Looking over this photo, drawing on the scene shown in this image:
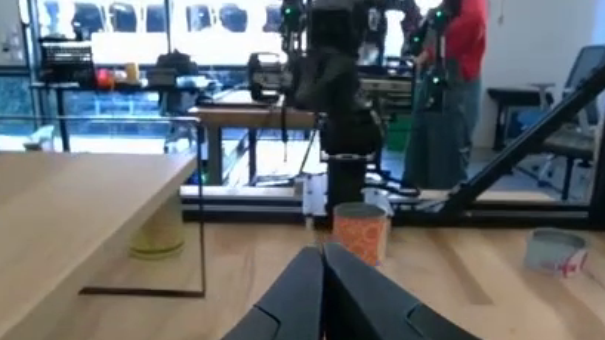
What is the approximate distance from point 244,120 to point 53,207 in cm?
162.9

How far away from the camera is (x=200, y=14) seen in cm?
360.4

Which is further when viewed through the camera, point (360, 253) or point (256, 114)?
point (256, 114)

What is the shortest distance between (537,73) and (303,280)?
434.0 centimetres

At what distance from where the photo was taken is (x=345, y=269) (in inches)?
3.58

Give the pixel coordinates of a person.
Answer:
(456, 45)

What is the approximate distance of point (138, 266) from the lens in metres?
0.53

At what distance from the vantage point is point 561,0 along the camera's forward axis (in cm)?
381.9

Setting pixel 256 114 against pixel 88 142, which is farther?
pixel 88 142

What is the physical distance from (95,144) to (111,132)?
157 millimetres

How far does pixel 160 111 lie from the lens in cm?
356.3

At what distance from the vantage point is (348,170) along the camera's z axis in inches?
26.55

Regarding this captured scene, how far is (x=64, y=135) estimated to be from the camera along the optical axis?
3435mm

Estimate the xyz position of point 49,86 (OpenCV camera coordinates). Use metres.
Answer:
(-1.911, -0.631, 3.506)

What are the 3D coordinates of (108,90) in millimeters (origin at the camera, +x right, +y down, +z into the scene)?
(-1465, -596, 3539)

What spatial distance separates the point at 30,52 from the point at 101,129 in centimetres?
80.5

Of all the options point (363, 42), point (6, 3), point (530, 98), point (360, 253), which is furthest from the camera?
point (530, 98)

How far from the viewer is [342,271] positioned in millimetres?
90
